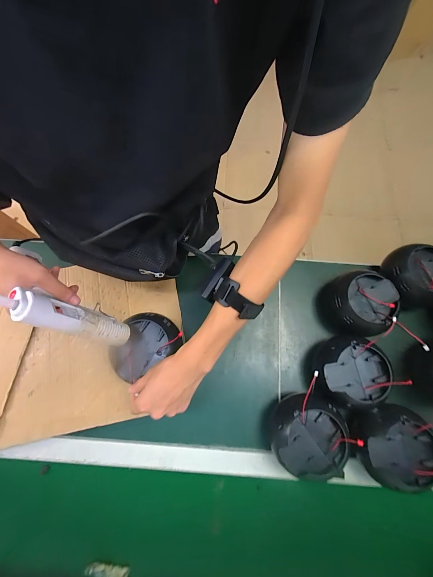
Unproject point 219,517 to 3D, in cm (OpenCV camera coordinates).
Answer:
(0.6, 41.8, 46.7)

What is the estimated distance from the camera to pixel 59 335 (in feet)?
1.753

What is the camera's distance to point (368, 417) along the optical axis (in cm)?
45.4

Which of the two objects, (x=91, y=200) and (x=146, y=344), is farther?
(x=146, y=344)

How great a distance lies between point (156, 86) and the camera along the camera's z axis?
188 mm

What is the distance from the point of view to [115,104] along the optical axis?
205 mm

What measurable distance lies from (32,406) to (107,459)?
17.9 centimetres

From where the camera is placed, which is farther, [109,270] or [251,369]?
[251,369]

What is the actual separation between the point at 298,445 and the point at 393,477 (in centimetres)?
14.5

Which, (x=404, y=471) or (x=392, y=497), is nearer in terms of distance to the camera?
(x=404, y=471)

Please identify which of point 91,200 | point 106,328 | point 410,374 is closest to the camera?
point 91,200

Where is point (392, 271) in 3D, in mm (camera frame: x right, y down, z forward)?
(356, -33, 518)

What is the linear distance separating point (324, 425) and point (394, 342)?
26.1 centimetres

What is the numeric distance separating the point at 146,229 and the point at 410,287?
19.91 inches

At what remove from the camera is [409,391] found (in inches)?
19.95

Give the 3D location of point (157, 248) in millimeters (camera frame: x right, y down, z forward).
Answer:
(-95, -64, 412)

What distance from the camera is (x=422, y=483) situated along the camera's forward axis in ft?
1.323

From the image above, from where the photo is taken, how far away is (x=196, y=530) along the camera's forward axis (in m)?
0.477

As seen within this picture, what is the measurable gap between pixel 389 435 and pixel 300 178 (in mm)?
443

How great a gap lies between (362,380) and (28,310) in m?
0.519

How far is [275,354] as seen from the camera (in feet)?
1.750

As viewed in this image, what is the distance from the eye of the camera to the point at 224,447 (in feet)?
1.588

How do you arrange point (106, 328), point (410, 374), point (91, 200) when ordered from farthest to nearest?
point (410, 374) → point (106, 328) → point (91, 200)
